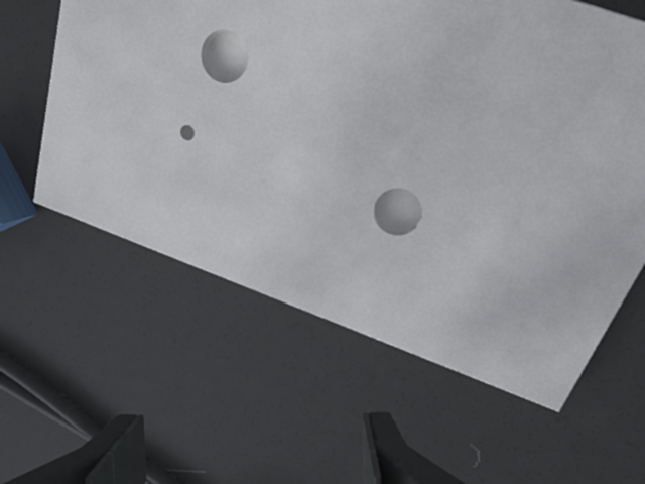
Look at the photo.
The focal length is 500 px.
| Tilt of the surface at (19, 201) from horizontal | 90° |
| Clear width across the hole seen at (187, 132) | 5 mm |
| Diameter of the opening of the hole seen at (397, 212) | 14 mm |
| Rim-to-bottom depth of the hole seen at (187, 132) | 3 mm |
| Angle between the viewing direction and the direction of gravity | 19° |
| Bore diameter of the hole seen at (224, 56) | 15 mm |
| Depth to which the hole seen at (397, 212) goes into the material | 4 mm |
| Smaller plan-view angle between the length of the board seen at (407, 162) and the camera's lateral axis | 18° |
